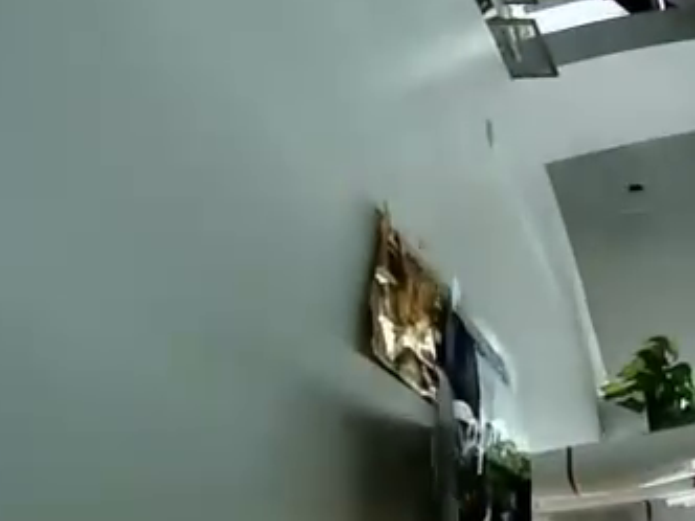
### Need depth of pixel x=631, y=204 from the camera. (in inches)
118.3 in

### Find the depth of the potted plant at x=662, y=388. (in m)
0.838 m

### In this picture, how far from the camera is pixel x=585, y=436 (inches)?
22.7 in

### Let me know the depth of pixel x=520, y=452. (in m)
0.237 m

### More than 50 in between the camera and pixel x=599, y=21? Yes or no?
yes

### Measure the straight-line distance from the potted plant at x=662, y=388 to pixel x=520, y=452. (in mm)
903 mm

